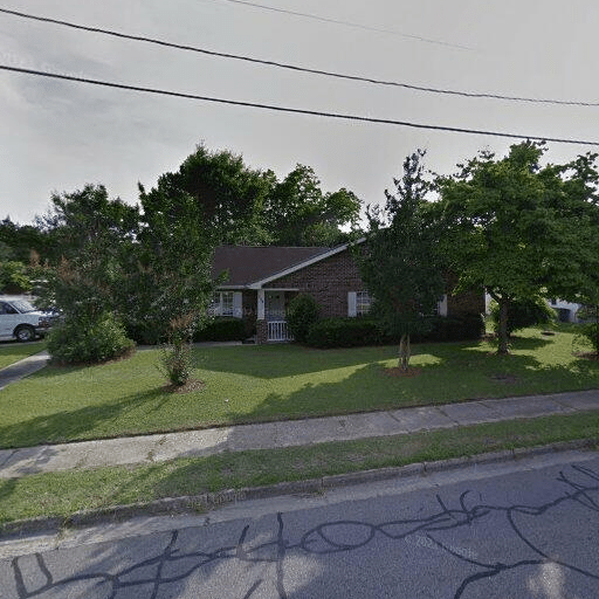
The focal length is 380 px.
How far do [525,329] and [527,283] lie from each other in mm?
11222

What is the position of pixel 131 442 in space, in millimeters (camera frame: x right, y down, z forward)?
(-2474, 2118, 5886)

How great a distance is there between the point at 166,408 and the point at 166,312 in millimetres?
2120

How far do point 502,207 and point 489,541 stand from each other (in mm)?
8145

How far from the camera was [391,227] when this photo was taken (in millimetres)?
9511

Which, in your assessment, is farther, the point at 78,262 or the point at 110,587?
the point at 78,262

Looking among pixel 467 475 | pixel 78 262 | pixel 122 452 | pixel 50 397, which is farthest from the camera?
pixel 78 262

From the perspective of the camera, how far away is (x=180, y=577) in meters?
3.17

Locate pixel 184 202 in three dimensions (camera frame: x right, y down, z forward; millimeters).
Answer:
(-2579, -2202, 8638)

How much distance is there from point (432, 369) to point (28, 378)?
10434mm

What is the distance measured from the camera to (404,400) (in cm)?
748

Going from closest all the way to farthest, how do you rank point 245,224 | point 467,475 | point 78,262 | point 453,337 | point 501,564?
point 501,564 → point 467,475 → point 78,262 → point 453,337 → point 245,224

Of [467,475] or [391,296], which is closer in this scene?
[467,475]

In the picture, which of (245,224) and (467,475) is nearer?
(467,475)

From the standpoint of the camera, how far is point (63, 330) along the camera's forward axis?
11798mm

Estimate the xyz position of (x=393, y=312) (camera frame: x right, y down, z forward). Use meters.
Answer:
(2.45, 0.33, 9.54)

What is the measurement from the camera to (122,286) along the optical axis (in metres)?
8.74

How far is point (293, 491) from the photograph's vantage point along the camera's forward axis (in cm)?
442

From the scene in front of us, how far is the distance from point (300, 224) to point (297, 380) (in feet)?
96.5

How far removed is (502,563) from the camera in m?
3.10

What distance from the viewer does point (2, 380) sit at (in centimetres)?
1007

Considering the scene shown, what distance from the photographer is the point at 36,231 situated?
14.2 meters

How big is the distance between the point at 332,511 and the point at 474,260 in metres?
8.40
